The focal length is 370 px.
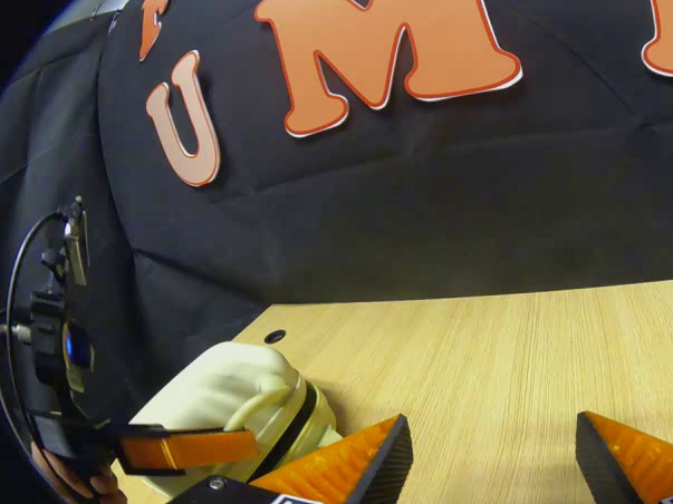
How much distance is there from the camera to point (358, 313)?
0.688 m

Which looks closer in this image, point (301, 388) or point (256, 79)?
point (301, 388)

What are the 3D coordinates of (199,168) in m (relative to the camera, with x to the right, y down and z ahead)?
(-0.301, -0.186, 0.693)

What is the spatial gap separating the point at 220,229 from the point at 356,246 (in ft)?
1.072

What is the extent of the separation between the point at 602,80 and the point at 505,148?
6.37 inches

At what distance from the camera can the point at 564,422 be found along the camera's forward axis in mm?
282

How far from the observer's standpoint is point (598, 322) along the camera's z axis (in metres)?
0.389

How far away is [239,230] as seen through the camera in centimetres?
73.4

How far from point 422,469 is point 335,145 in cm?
49.0

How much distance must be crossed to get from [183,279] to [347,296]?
0.476 m

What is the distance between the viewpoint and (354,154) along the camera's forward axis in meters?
0.511

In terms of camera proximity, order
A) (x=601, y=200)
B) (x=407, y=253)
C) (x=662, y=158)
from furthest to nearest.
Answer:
(x=407, y=253), (x=601, y=200), (x=662, y=158)

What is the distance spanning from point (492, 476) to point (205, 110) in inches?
29.94

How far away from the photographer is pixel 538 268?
48.6 cm

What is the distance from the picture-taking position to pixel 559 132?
35.2 cm

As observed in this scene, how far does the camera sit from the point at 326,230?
627mm

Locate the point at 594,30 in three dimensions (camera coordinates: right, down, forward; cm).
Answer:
(25.4, -30.7, 26.1)

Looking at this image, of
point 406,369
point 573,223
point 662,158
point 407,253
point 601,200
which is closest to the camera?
point 662,158

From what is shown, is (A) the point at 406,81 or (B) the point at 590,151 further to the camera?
(A) the point at 406,81

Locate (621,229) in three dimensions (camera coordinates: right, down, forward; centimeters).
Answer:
(38.4, -4.2, 37.9)

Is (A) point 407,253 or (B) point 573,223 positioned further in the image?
(A) point 407,253

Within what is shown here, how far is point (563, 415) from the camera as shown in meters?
0.291

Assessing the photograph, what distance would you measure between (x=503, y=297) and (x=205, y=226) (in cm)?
64.1
